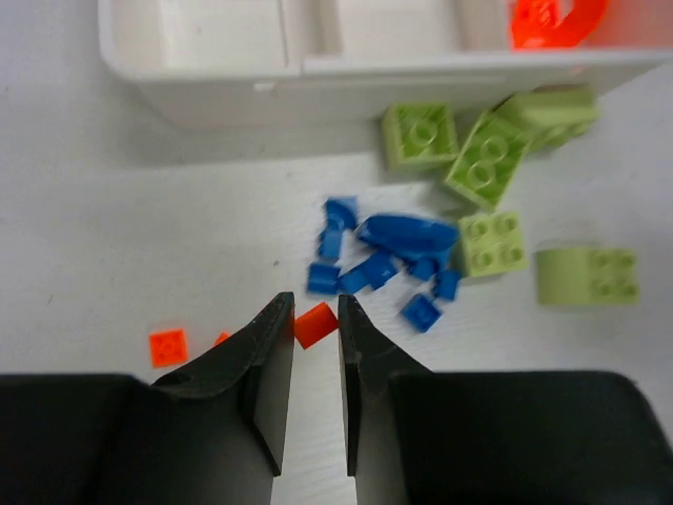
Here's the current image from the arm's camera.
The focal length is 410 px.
Were the photo printed and hung upside down on a wall, which of the lime green brick at pixel 578,276 or the square green lego at pixel 419,130 would be seen nearer the ceiling?
the lime green brick
Pushing it toward the image centre, which direction does the lime green brick at pixel 578,276 go: right or left?
left
